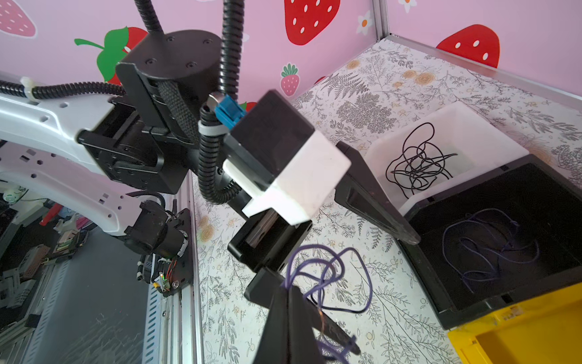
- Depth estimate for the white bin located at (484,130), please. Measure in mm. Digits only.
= 316
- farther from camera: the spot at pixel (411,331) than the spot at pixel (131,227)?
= no
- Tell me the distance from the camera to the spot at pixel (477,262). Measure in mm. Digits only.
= 301
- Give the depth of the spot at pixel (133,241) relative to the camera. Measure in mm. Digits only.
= 426
